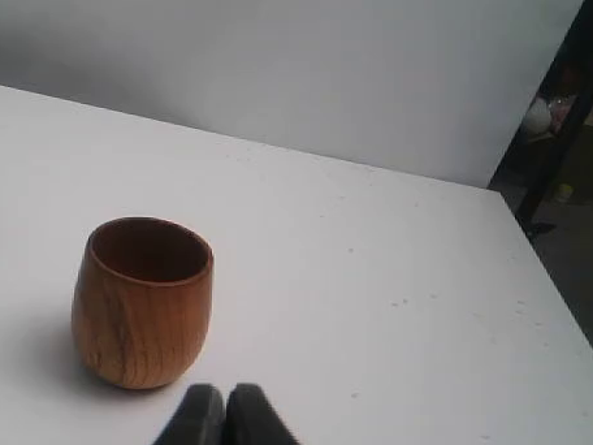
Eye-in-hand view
The span of the wooden cup from edge to edge is 7.1 centimeters.
From the viewpoint of this photo, the wooden cup is 32.4 centimeters away.
